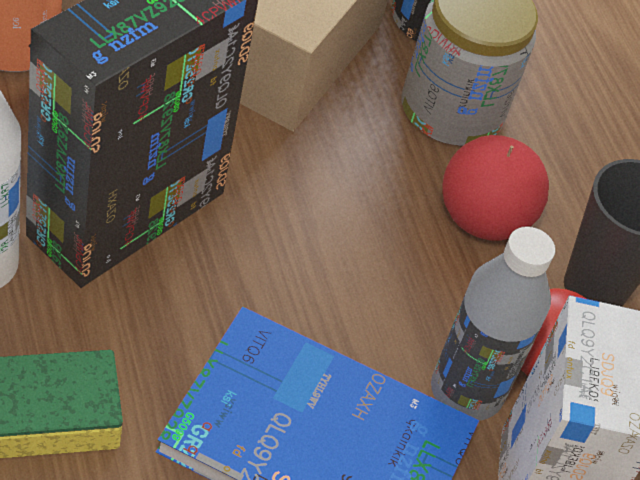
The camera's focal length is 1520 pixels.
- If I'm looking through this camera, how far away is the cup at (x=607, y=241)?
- 109.0 cm.
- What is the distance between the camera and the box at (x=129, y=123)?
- 99.3 cm.
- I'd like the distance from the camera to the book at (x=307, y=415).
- 104.3 cm.
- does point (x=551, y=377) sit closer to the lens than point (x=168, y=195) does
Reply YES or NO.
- YES.
